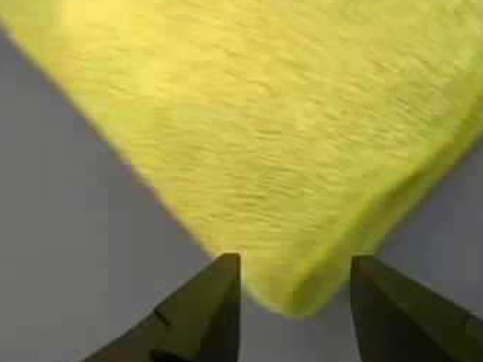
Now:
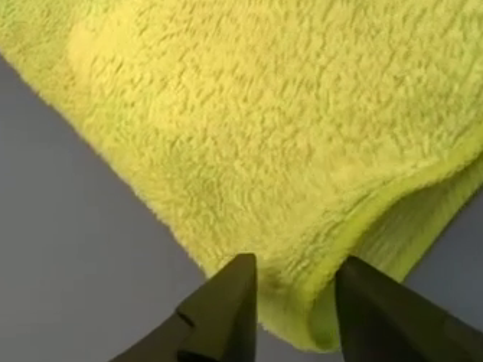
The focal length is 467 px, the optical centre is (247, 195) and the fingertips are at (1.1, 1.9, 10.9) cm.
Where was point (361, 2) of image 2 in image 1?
out of view
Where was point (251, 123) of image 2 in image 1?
[238, 95]
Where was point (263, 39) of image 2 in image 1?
[254, 17]
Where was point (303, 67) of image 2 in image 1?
[292, 47]
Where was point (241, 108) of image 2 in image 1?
[230, 81]
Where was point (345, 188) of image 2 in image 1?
[325, 162]
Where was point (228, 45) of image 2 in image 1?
[220, 20]
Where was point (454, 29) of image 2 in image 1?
[436, 23]
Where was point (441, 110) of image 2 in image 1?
[419, 99]
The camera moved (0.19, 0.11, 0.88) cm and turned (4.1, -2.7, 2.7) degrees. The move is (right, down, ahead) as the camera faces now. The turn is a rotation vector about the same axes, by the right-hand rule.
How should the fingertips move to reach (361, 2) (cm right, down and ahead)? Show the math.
Same point in image 1: out of view, so can't triangulate
Depth by eye: about 12.3 cm
Right of the camera = (x - centre x) * depth / focal length = (361 - 247) * 12.3 / 467 = 3.0 cm
Down from the camera = (y - centre y) * depth / focal length = (2 - 195) * 12.3 / 467 = -5.1 cm
From the fingertips = (right, down, depth) - fingertips = (3.0, -5.1, 12.3) - (1.1, 1.9, 10.9) = (1.9, -7.0, 1.4) cm
Between the fingers? no
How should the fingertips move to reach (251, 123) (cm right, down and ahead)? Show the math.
Same point in image 1: (238, 95)
Lens distortion: small
With the camera's turn undone = (238, 95) rotated by (-4.1, 2.7, -2.7) degrees = (256, 129)
Disparity in y = 129 - 123 = 6 px, too small to triangulate
Depth by eye: about 13.8 cm
Right of the camera = (x - centre x) * depth / focal length = (251 - 247) * 13.8 / 467 = 0.1 cm
Down from the camera = (y - centre y) * depth / focal length = (123 - 195) * 13.8 / 467 = -2.1 cm
From the fingertips = (right, down, depth) - fingertips = (0.1, -2.1, 13.8) - (1.1, 1.9, 10.9) = (-1.0, -4.0, 2.9) cm
Between the fingers? no
